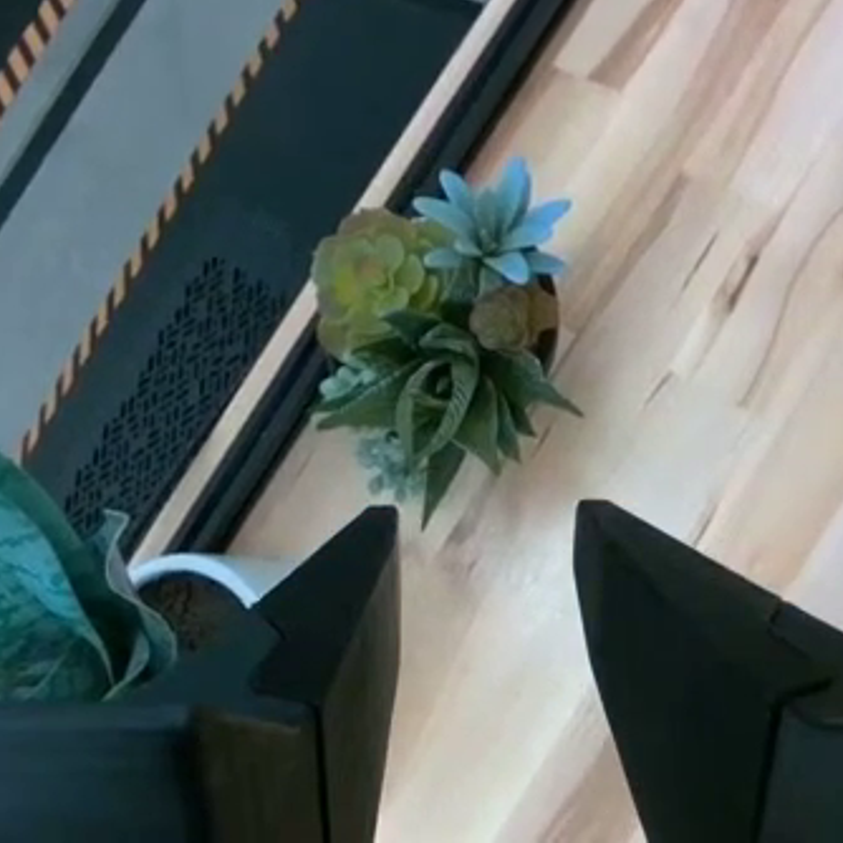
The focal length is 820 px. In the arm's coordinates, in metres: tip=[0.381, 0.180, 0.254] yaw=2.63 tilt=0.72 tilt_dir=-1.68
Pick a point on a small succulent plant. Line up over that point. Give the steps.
Small succulent plant: at (448, 392)
Spot straight below the gripper: (636, 618)
Gap right in the picture ≈ -0.052 m
Gap up in the picture ≈ 0.075 m
Picture right, in the arm's axes = (cos(yaw), sin(yaw)) = (cos(2.63), sin(2.63)) = (-0.872, 0.490)
Picture up, in the arm's axes = (-sin(yaw), cos(yaw)) = (-0.490, -0.872)
Move = gap right × picture right + gap up × picture up = -0.052 × (-0.872, 0.490) + 0.075 × (-0.490, -0.872) = (0.009, -0.091) m
New position = tip + move = (0.381, 0.180) + (0.009, -0.091) = (0.390, 0.089) m
Length of the move = √(0.009² + (-0.091)²) = 0.091 m
Already lined up (within 0.02 m)? 0.091 ≥ 0.02, so no
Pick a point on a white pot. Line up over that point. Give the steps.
White pot: at (241, 574)
Spot straight below the gripper: (636, 618)
Gap right in the picture ≈ -0.152 m
Gap up in the picture ≈ 0.017 m
Picture right, in the arm's axes = (cos(yaw), sin(yaw)) = (cos(2.63), sin(2.63)) = (-0.872, 0.490)
Picture up, in the arm's axes = (-sin(yaw), cos(yaw)) = (-0.490, -0.872)
Move = gap right × picture right + gap up × picture up = -0.152 × (-0.872, 0.490) + 0.017 × (-0.490, -0.872) = (0.124, -0.089) m
New position = tip + move = (0.381, 0.180) + (0.124, -0.089) = (0.505, 0.091) m
Length of the move = √(0.124² + (-0.089)²) = 0.153 m
Already lined up (within 0.02 m)? 0.153 ≥ 0.02, so no
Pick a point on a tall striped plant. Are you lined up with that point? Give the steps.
Tall striped plant: at (39, 632)
Spot straight below the gripper: (636, 618)
Gap right in the picture ≈ -0.189 m
Gap up in the picture ≈ -0.007 m
Picture right, in the arm's axes = (cos(yaw), sin(yaw)) = (cos(2.63), sin(2.63)) = (-0.872, 0.490)
Picture up, in the arm's axes = (-sin(yaw), cos(yaw)) = (-0.490, -0.872)
Move = gap right × picture right + gap up × picture up = -0.189 × (-0.872, 0.490) + (-0.007) × (-0.490, -0.872) = (0.168, -0.087) m
New position = tip + move = (0.381, 0.180) + (0.168, -0.087) = (0.549, 0.093) m
Length of the move = √(0.168² + (-0.087)²) = 0.189 m
Lined up (within 0.02 m)? 0.189 ≥ 0.02, so no
